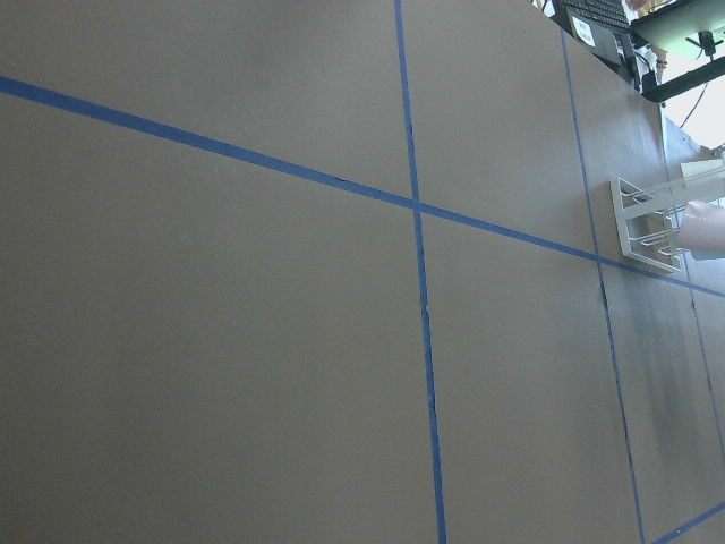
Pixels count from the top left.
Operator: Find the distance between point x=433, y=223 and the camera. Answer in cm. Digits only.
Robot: 53.1
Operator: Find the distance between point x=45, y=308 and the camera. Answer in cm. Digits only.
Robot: 28.7
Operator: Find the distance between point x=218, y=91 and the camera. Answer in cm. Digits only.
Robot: 39.2
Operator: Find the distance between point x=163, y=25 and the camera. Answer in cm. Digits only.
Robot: 37.3
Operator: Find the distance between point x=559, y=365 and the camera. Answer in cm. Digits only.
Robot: 63.8
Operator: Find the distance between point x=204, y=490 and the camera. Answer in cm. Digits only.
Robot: 32.3
